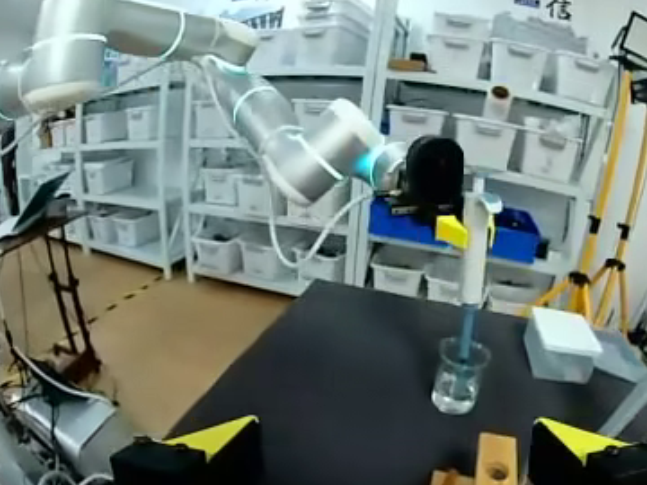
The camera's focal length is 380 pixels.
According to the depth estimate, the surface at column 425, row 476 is 0.3 metres from the camera.
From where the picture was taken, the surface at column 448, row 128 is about 1.8 metres away.
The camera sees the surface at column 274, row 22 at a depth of 2.4 metres.
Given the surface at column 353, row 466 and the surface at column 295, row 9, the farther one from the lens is the surface at column 295, row 9.
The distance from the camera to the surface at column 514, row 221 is 2.0 metres.
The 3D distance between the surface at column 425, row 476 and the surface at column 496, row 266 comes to 2.0 metres.
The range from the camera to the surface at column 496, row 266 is 2.1 metres.
